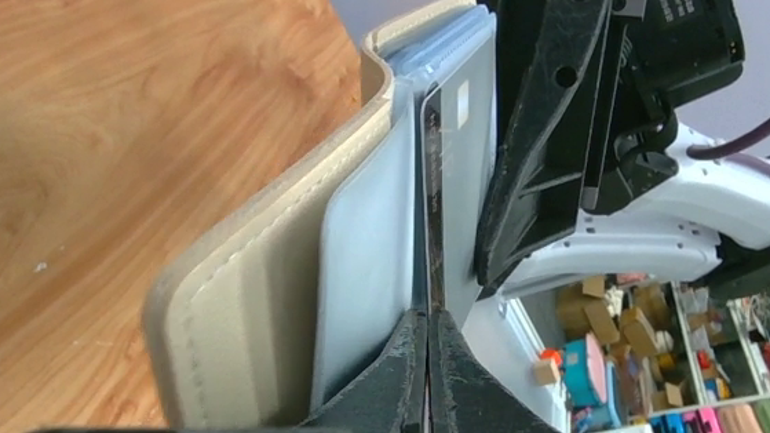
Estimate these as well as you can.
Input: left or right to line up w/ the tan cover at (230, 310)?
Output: I'd say left.
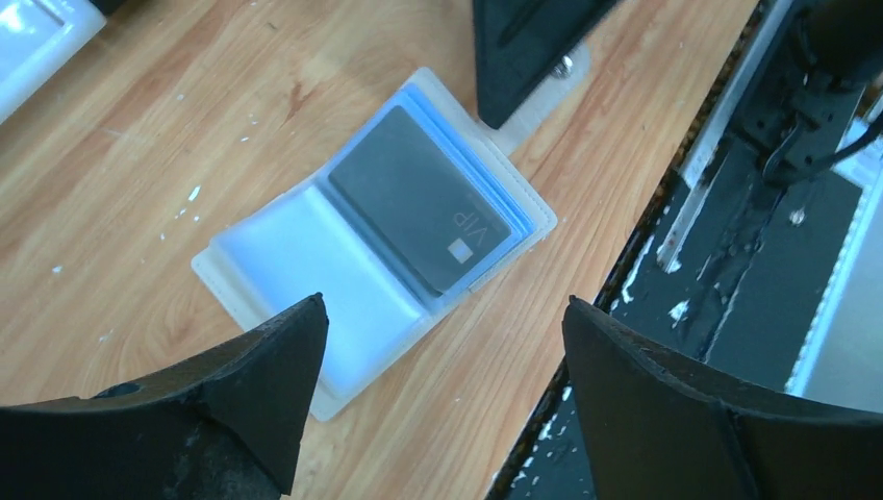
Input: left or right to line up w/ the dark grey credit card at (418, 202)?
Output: I'd say left.
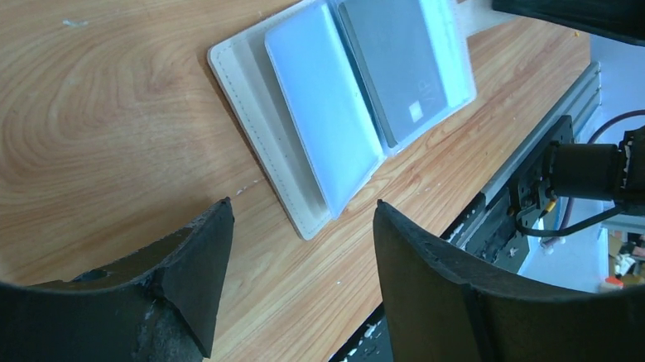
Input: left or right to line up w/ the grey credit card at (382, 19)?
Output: I'd say right.
